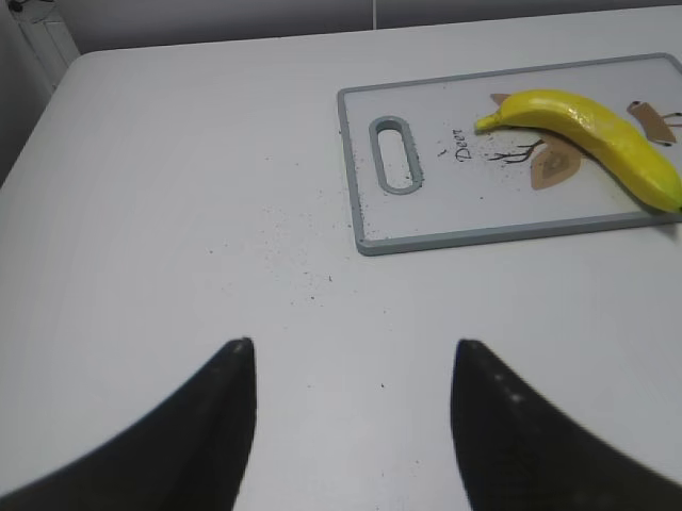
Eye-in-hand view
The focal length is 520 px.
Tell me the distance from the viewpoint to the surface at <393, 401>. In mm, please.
About 346 mm.
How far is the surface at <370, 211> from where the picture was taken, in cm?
About 45.0 cm.
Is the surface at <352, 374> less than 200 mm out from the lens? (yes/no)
No.
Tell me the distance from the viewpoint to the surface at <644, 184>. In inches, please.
About 16.6 in.
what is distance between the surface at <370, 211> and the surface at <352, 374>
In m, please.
About 0.149 m.
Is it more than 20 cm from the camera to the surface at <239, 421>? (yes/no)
No.
